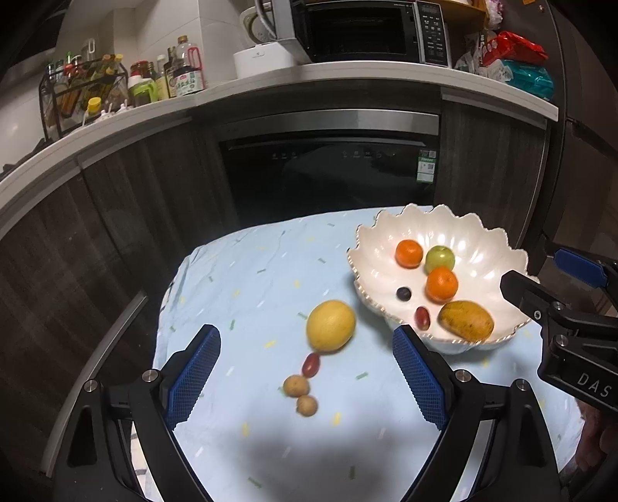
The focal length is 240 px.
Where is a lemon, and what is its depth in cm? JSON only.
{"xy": [331, 323], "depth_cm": 24.6}
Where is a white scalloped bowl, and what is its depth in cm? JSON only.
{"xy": [483, 253], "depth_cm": 31.7}
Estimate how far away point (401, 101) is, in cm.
40.4
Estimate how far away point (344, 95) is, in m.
0.432
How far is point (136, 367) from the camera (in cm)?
43.1
